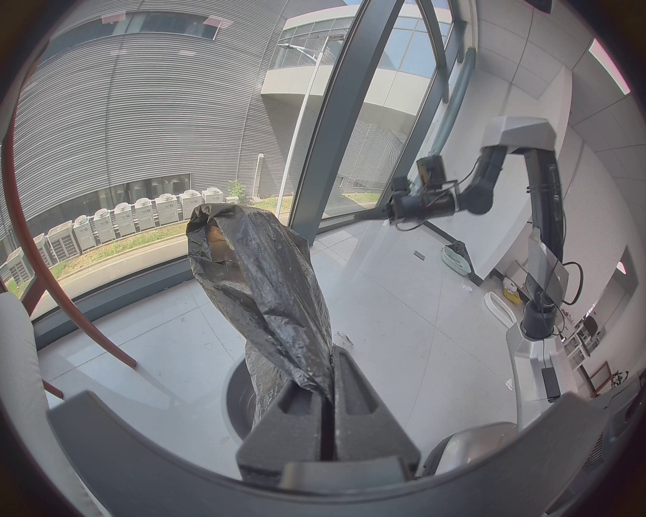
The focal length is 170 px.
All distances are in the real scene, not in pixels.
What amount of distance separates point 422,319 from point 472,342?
0.423 m

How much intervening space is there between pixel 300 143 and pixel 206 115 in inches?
18.02

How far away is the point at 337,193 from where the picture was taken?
126.3 centimetres

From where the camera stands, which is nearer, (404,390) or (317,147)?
(404,390)

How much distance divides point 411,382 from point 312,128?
1198 millimetres

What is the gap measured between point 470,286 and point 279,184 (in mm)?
1937

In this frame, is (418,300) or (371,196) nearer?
(418,300)

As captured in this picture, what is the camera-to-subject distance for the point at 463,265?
5.727 feet

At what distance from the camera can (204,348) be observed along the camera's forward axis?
1.430ft

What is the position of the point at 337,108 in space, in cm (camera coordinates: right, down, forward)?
(6.6, -67.9, 64.0)

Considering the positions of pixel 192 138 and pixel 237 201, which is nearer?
pixel 192 138

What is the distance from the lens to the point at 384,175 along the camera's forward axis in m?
1.715

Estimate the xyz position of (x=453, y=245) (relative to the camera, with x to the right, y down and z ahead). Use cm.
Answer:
(170.0, -17.0, 195.6)

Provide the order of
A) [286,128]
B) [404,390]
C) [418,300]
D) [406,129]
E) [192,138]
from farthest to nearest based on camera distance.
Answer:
[406,129], [418,300], [286,128], [404,390], [192,138]

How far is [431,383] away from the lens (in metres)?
0.554

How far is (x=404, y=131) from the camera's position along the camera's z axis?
1.462m

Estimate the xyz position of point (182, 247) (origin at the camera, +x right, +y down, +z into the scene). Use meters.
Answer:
(-0.568, -0.043, 0.589)

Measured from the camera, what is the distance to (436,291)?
1.142m

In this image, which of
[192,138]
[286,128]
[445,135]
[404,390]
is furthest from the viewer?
[445,135]

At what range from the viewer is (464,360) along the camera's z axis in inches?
27.08

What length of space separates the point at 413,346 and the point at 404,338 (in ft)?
0.185

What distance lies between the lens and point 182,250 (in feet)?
1.946

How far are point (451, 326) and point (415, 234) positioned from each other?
144.6 cm
